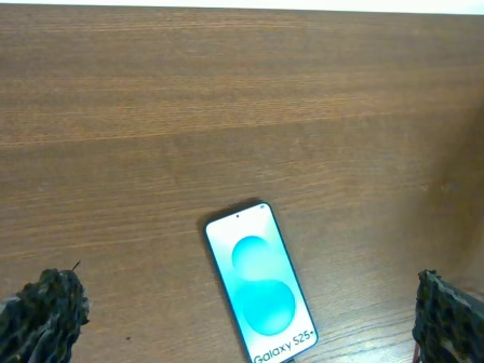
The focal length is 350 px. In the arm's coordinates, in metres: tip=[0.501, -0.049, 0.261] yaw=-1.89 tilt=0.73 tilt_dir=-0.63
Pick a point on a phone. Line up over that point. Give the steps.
Phone: at (271, 313)
Spot straight below the gripper: (181, 263)
Gap right in the picture ≈ 0.091 m
Gap up in the picture ≈ -0.049 m
Picture right, in the arm's axes = (cos(yaw), sin(yaw)) = (cos(-1.89), sin(-1.89)) = (-0.314, -0.949)
Picture up, in the arm's axes = (-sin(yaw), cos(yaw)) = (0.949, -0.314)
Move = gap right * picture right + gap up * picture up = 0.091 * (-0.314, -0.949) + (-0.049) * (0.949, -0.314) = (-0.075, -0.071) m
New position = tip + move = (0.501, -0.049) + (-0.075, -0.071) = (0.426, -0.120) m
Length of the move = sqrt((-0.075)^2 + (-0.071)^2) = 0.103 m
Lined up to begin with (within 0.02 m)? 0.103 >= 0.02, so no
